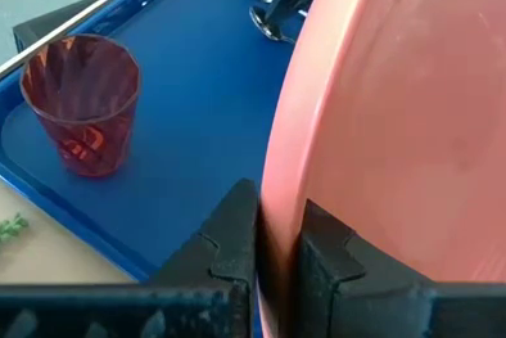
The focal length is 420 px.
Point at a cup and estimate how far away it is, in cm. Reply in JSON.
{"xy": [82, 73], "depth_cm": 37.8}
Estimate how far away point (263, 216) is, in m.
0.086
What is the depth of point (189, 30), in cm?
57.2
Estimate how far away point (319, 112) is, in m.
0.075
